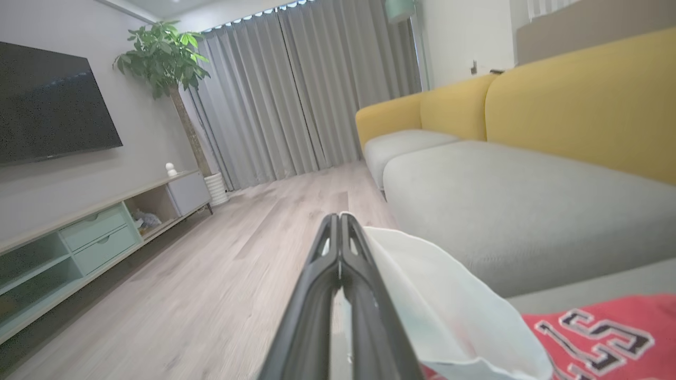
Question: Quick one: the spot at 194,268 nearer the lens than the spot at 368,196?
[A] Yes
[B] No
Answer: [A]

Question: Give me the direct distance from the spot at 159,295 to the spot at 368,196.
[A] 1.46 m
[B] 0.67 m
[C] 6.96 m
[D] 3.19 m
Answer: [A]

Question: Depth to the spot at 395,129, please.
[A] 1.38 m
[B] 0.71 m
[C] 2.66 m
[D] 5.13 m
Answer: [C]

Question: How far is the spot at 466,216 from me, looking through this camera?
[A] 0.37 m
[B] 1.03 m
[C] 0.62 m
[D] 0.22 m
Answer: [C]

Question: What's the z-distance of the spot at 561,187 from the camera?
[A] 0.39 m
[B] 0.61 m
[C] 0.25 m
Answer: [B]

